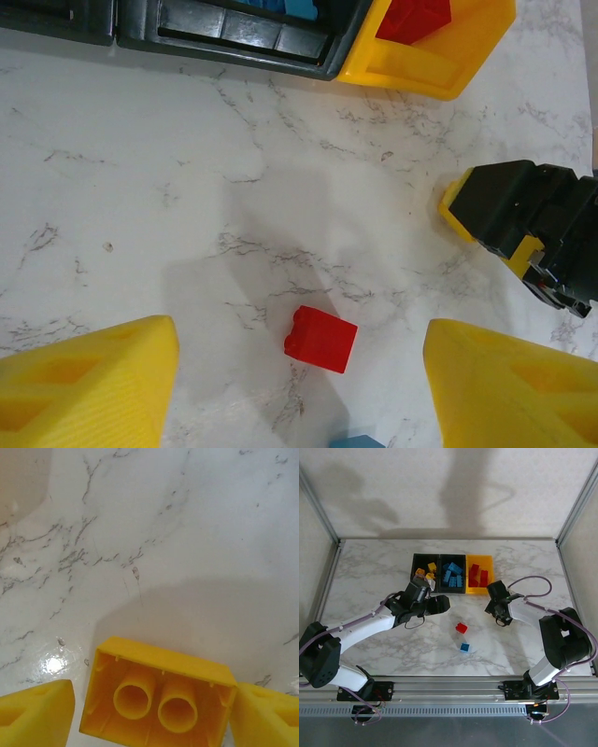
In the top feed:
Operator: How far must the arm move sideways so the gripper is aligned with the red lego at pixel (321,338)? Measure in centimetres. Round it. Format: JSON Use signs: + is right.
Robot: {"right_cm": 1}
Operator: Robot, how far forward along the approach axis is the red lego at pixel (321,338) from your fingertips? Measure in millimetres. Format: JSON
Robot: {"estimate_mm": 90}
